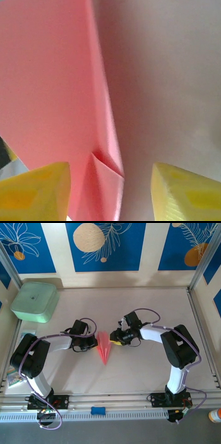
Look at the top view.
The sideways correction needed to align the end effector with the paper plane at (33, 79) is 3.9cm to the left.
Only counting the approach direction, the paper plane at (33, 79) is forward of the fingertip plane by 4.2cm.
